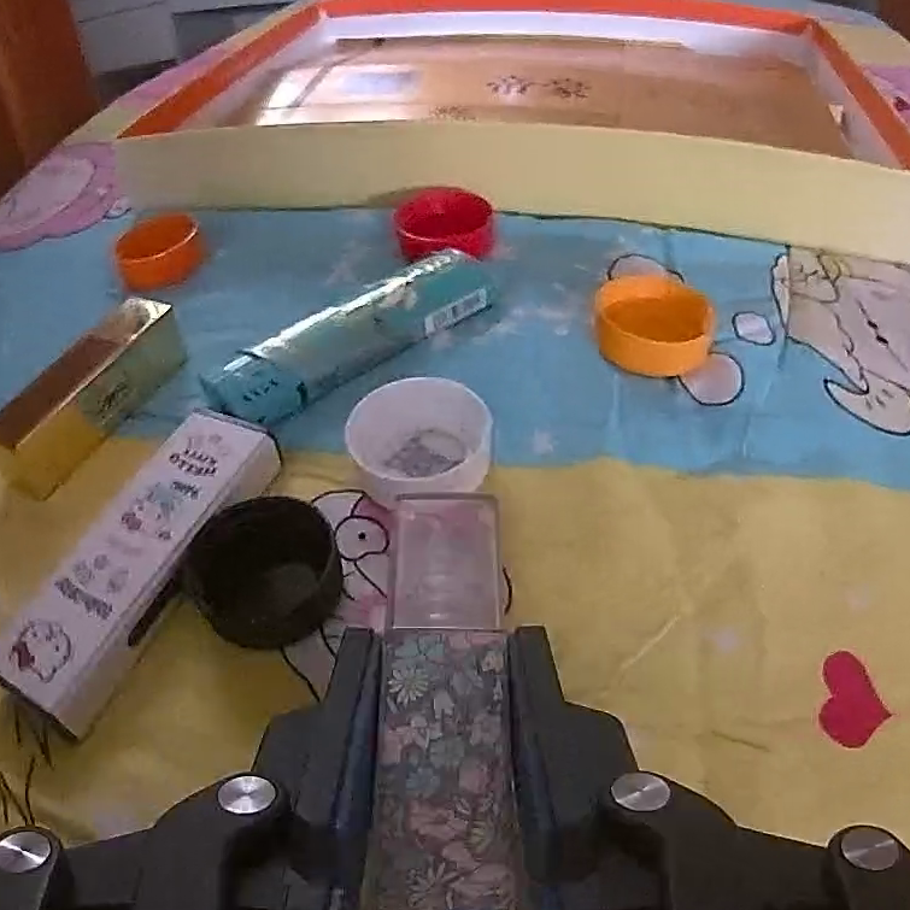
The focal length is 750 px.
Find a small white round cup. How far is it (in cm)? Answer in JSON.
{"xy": [418, 439], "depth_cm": 16.0}
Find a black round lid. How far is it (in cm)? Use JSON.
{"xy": [264, 571], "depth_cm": 14.2}
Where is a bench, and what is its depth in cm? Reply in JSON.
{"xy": [886, 575], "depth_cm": 13.2}
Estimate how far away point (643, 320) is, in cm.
18.2
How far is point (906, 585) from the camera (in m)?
0.130
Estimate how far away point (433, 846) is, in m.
0.094
